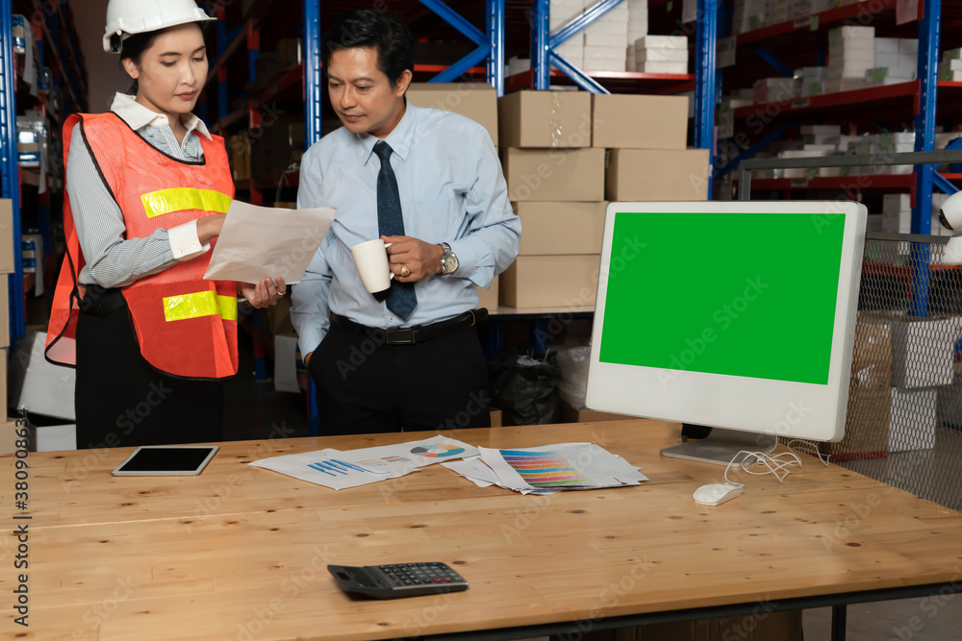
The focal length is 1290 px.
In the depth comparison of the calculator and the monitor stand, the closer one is the calculator.
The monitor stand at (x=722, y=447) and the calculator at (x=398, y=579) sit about 3 ft from each other.
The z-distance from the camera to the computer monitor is 7 ft.
